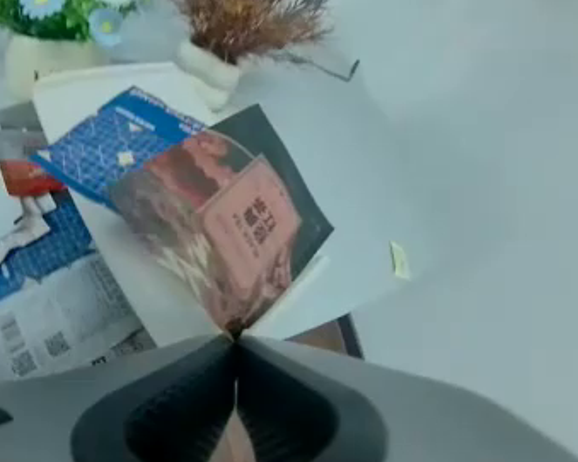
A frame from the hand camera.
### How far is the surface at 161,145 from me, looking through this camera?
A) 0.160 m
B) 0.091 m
A) 0.160 m

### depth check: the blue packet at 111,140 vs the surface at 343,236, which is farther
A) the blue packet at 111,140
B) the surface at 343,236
B) the surface at 343,236

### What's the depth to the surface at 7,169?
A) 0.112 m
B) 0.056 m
A) 0.112 m

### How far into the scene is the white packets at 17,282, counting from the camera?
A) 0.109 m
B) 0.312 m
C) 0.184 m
A) 0.109 m

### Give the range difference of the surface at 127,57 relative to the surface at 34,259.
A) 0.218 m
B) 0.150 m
B) 0.150 m

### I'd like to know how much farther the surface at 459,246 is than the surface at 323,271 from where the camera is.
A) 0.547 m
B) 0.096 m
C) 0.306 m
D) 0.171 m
A) 0.547 m

